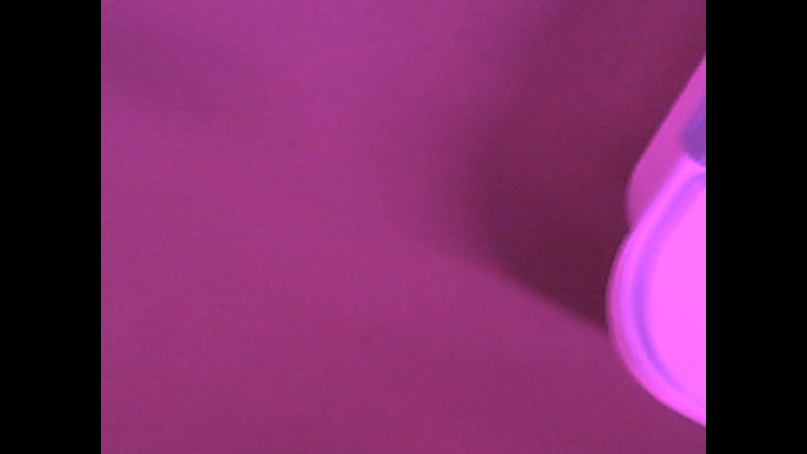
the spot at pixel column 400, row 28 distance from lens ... 0.459m.
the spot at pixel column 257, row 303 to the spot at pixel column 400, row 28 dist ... 0.176m.
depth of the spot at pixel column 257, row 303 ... 0.520m.
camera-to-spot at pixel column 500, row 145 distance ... 0.473m.
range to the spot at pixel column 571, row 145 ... 0.469m.
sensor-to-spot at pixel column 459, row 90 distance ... 0.466m.
